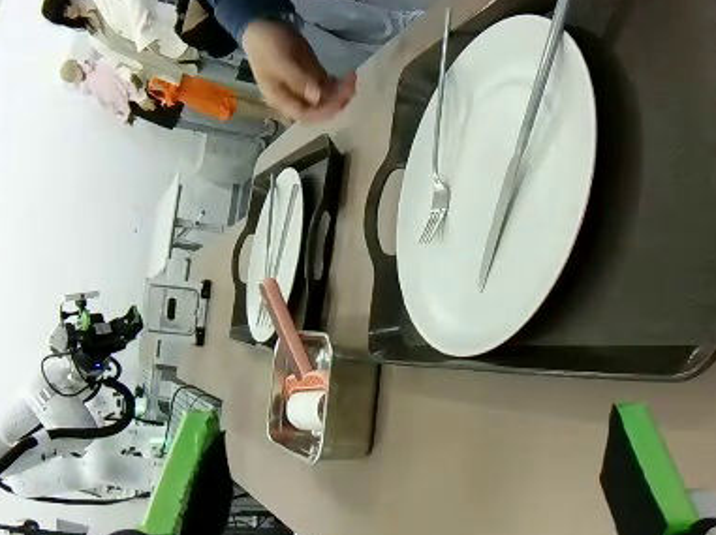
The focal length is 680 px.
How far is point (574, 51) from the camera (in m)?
0.444
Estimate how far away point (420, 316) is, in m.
0.560
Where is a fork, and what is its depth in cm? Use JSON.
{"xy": [438, 209], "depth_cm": 57.4}
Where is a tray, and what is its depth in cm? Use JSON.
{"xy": [639, 306], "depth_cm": 36.9}
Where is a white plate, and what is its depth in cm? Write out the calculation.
Pixel: (459, 318)
Edges: (454, 353), (538, 16)
Size in pixels = √((538 - 454)² + (353 - 16)²) = 347 px
Real size ≈ 25.8 cm
Distance = focal length · real size / size in pixels = 680 · 25.8 / 347 = 50.6 cm
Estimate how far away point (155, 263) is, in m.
4.168
